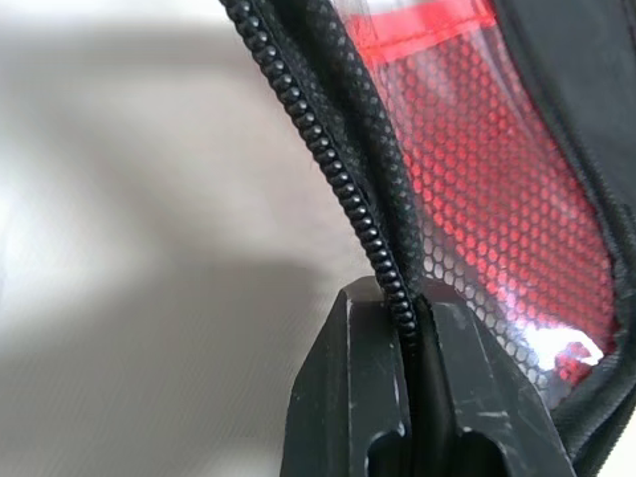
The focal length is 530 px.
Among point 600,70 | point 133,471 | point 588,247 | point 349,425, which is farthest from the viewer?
point 600,70

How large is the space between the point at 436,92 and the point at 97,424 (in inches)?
4.45

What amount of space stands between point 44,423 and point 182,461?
23 mm

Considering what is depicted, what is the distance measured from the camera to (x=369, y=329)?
0.07 metres

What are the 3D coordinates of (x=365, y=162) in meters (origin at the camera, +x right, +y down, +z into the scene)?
(0.007, -0.011, 0.074)

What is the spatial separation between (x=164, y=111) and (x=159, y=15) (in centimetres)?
2.8

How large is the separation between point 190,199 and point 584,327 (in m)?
0.10

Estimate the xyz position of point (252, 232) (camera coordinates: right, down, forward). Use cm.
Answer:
(-1.4, -0.1, 11.5)

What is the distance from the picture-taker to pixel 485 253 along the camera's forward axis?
125 millimetres

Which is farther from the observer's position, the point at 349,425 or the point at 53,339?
the point at 53,339

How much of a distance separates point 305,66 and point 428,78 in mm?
83

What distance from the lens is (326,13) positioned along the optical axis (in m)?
0.07

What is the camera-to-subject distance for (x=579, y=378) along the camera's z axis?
122 mm

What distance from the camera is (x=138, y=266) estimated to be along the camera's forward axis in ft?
0.33

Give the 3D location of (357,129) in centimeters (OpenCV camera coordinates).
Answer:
(0.5, -1.5, 7.3)

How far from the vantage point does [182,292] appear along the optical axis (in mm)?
103

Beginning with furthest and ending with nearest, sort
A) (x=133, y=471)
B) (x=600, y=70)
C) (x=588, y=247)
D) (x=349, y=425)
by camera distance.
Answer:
(x=600, y=70), (x=588, y=247), (x=133, y=471), (x=349, y=425)

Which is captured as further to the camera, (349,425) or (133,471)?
(133,471)

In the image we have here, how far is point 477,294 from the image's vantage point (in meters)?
0.12

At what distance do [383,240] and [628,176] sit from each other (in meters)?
0.17

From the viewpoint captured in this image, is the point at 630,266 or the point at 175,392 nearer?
the point at 175,392

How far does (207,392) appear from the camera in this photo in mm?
96

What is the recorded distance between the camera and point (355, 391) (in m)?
0.06
